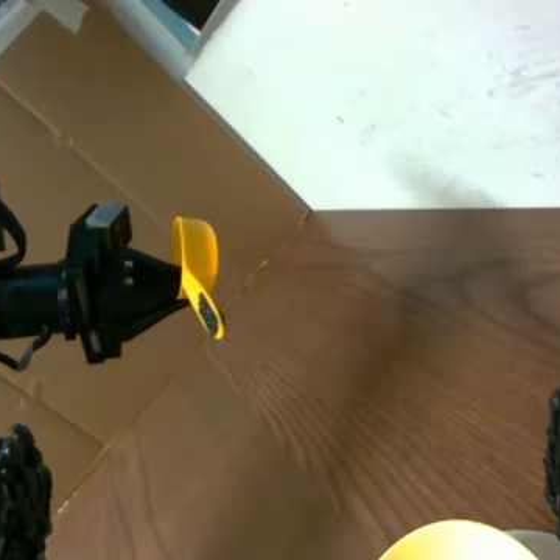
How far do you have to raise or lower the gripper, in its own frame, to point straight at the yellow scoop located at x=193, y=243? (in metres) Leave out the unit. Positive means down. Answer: 0.06
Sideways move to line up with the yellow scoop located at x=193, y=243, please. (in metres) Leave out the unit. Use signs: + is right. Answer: -0.06
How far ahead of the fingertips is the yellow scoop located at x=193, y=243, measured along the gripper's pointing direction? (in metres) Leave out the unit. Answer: 0.28
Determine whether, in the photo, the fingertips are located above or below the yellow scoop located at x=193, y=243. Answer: below
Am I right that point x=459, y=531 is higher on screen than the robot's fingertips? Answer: no
